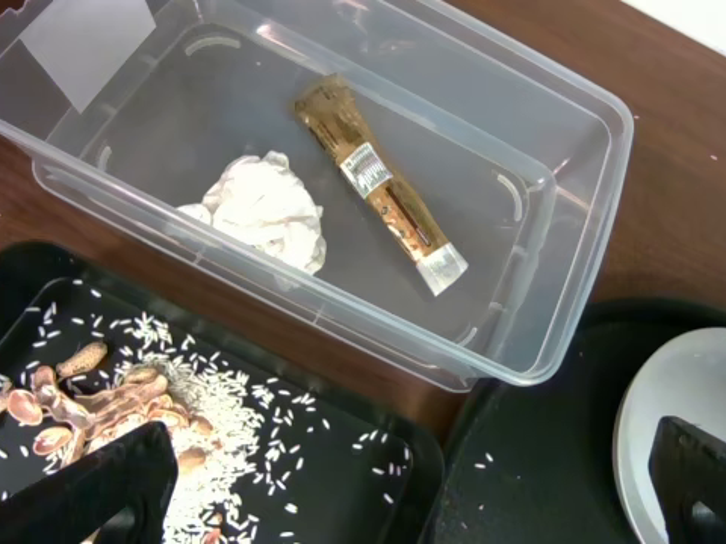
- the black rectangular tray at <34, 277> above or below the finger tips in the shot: Above
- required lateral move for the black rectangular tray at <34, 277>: Left
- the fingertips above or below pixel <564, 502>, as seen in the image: Above
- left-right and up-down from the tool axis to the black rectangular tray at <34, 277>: 22.3 centimetres to the left; 5.5 centimetres down
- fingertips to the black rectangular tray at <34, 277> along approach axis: 18.3 centimetres
